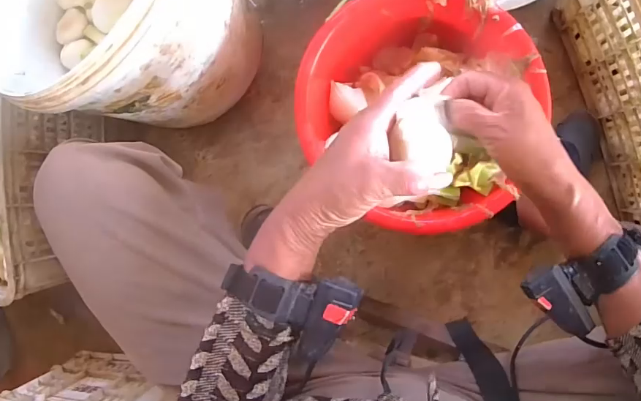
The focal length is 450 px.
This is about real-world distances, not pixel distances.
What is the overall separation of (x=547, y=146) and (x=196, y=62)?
42.3cm

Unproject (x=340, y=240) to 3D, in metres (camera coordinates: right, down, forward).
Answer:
(0.032, 0.065, 0.734)

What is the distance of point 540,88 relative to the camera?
17.79 inches

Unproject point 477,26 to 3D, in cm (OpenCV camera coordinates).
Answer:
(18.7, -21.4, 49.4)

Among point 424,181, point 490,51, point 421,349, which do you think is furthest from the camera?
point 421,349

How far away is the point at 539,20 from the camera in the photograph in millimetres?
671

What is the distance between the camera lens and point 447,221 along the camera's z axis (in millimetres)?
474

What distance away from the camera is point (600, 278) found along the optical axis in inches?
11.31

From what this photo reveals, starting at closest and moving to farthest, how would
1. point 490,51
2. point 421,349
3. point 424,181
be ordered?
point 424,181 < point 490,51 < point 421,349

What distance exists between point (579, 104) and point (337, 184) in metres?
0.583

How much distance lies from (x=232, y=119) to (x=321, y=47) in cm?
31.9

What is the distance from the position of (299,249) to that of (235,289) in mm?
58

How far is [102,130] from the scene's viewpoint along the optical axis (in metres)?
0.777

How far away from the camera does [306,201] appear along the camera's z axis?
12.76 inches

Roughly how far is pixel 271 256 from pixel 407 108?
0.150 meters

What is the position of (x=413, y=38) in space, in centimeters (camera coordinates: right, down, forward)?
(12.5, -22.4, 58.0)

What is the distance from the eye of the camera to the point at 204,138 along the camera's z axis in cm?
79.5

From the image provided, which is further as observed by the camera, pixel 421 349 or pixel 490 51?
pixel 421 349

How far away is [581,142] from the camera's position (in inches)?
24.22

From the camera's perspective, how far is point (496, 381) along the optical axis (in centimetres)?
42.0

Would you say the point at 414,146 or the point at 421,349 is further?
the point at 421,349

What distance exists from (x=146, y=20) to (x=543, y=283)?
420 millimetres
